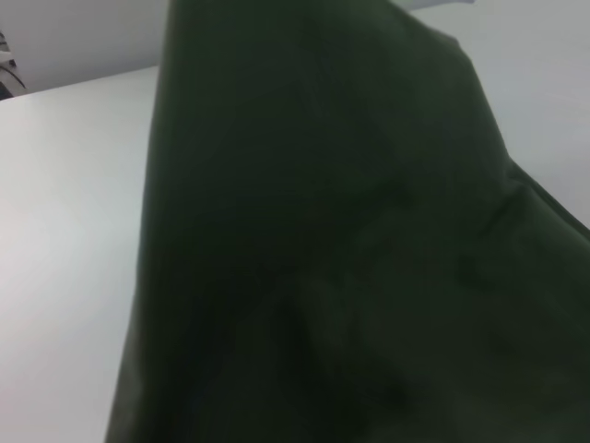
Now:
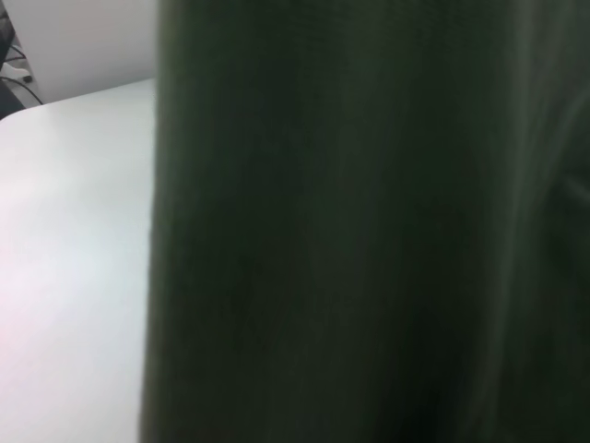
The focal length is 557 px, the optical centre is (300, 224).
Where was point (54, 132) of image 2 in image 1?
[36, 123]
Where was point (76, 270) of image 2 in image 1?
[51, 261]
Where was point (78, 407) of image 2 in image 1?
[49, 390]
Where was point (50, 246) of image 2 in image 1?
[28, 237]
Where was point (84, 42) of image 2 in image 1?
[67, 34]
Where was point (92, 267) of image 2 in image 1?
[67, 257]
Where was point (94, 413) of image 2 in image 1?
[64, 396]
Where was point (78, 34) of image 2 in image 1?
[62, 26]
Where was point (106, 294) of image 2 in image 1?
[80, 284]
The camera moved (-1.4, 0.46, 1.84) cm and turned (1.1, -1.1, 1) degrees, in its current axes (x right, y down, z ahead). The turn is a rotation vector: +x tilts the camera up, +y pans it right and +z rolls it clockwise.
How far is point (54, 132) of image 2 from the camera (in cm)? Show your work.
Match in image 1: (36, 123)
Lens distortion: small
Corrected for the turn = (36, 123) rotated by (-1.1, 1.1, -1) degrees = (48, 139)
Shift in y = 139 − 132 = 7 px, too small to triangulate
Depth by eye ≈ 54.9 cm
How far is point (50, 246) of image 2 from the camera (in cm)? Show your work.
Match in image 1: (28, 237)
Lens distortion: small
Corrected for the turn = (28, 237) rotated by (-1.1, 1.1, -1) degrees = (41, 252)
Shift in x = 41 − 50 = -9 px, too small to triangulate
Depth by eye ≈ 36.6 cm
